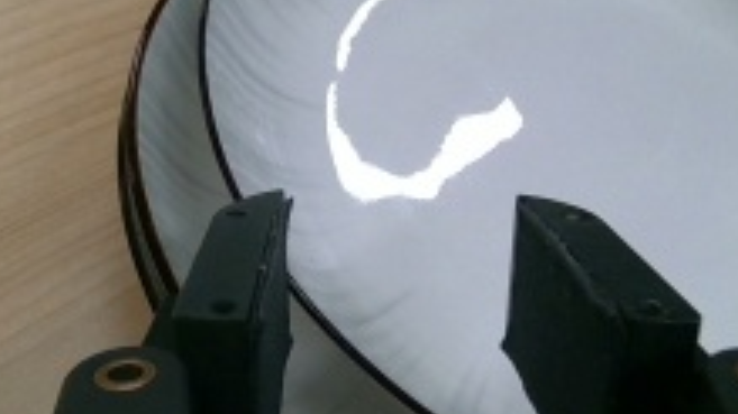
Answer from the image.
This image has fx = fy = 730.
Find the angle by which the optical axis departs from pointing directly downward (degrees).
about 40°

